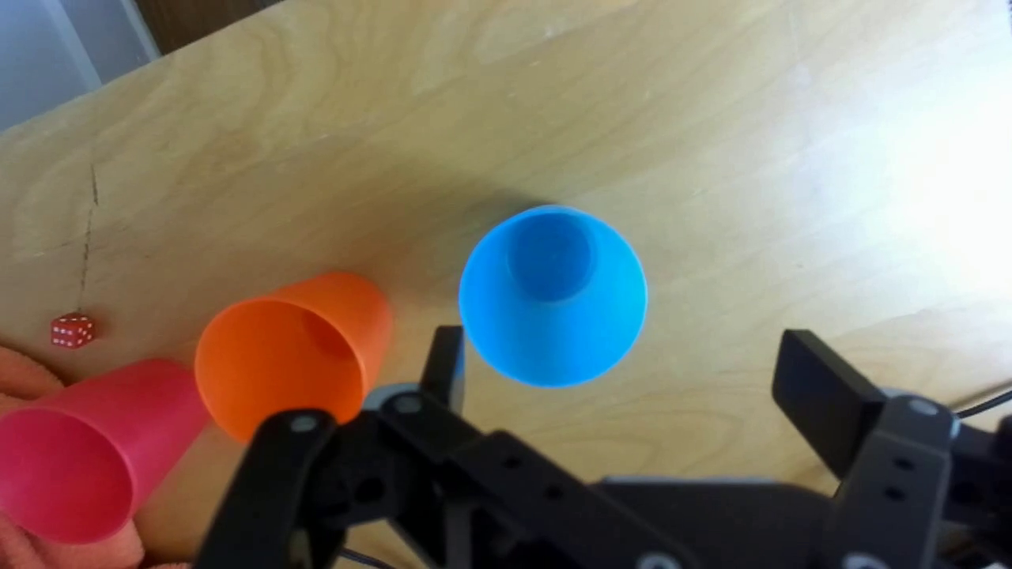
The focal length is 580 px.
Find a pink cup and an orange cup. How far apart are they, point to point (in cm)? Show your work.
Pink cup: at (150, 427), depth: about 29.3 cm
Orange cup: at (277, 363), depth: about 29.7 cm
Offset in the image plane: about 7.0 cm
Depth offset = 29.7 - 29.3 = 0.4 cm
Total distance = sqrt(offset in the image plane^2 + depth offset^2) = sqrt(7.0^2 + 0.4^2) = 7.0 cm
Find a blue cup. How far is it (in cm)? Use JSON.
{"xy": [553, 332], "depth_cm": 28.5}
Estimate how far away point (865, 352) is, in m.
0.32
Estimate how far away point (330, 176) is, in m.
0.31
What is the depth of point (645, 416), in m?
0.34
